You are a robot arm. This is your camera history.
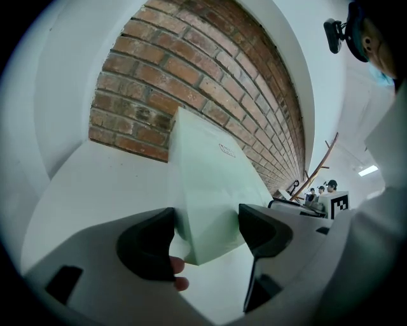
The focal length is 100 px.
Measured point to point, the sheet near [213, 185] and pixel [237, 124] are 0.372 m apart.
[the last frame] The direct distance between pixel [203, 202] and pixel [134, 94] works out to 0.329 m.
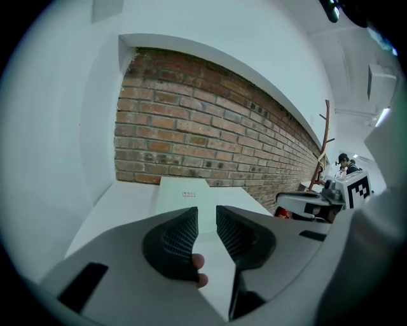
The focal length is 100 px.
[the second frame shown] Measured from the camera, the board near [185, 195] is 0.363 m away.
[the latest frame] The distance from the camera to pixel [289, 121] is 0.680 m.
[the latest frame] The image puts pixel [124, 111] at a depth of 0.334 m.
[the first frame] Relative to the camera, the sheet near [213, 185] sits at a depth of 0.101 m.
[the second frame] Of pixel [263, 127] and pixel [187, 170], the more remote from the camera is pixel [263, 127].
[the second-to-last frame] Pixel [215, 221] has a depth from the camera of 0.077 m.
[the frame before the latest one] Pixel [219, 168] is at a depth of 0.119 m.
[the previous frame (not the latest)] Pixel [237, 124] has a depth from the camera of 0.394 m.
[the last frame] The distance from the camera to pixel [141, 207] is 0.310 m.
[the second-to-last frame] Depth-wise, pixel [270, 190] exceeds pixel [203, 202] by 1.106 m.
